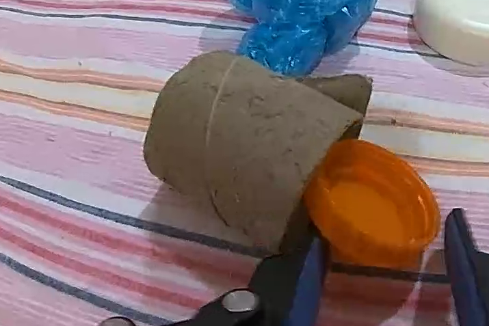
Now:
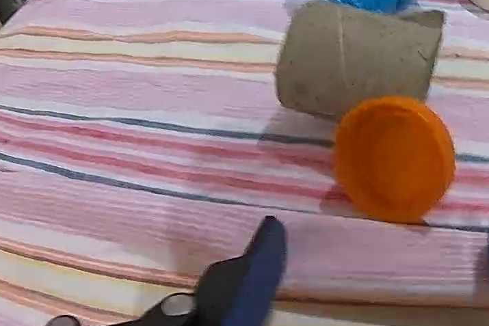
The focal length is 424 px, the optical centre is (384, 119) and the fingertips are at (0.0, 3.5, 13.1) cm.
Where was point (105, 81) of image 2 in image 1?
[7, 128]
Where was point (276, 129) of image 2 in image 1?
[160, 216]
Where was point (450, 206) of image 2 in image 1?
out of view
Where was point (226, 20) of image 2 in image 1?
[136, 57]
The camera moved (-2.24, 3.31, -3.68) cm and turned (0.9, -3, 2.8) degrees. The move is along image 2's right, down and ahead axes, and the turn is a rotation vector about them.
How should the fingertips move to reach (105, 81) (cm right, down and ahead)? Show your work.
In image 1: (7, 128)
Lens distortion: too large to triangulate
Depth ≈ 17.8 cm
Right of the camera ≈ -13.9 cm
Down from the camera ≈ -1.9 cm
Offset = (right, down, depth) − fingertips = (-13.9, -1.9, 17.8) − (0.0, 3.5, 13.1) = (-13.9, -5.4, 4.7) cm
Would the fingertips close on that exact spot? no
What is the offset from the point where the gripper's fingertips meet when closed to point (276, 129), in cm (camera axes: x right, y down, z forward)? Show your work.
In image 1: (160, 216)
Lens distortion: too large to triangulate
Depth ≈ 16.3 cm
Right of the camera = (x − centre x) × depth ÷ focal length = (276 − 384) × 16.3 ÷ 424 = -4.2 cm
Down from the camera = (y − centre y) × depth ÷ focal length = (129 − 119) × 16.3 ÷ 424 = 0.4 cm
Offset = (right, down, depth) − fingertips = (-4.2, 0.4, 16.3) − (0.0, 3.5, 13.1) = (-4.2, -3.1, 3.2) cm
Would the fingertips close on that exact spot? no
